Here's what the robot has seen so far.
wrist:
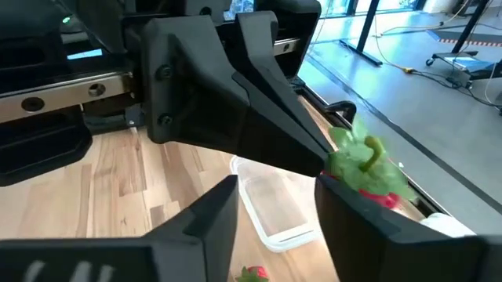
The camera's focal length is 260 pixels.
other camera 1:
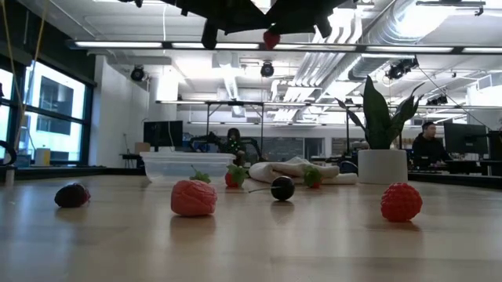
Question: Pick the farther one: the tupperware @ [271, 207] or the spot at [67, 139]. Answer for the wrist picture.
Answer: The tupperware @ [271, 207].

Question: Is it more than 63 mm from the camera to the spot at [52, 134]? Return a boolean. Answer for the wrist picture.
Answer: True

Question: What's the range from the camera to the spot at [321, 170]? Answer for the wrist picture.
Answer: 102 mm.

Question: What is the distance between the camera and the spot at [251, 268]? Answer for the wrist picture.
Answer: Approximately 336 mm.

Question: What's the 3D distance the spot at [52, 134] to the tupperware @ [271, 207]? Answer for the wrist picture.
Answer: Just about 340 mm.

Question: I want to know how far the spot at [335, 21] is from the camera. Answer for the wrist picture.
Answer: 4204 mm.

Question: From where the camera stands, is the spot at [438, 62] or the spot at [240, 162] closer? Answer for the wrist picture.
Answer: Going with the spot at [240, 162].

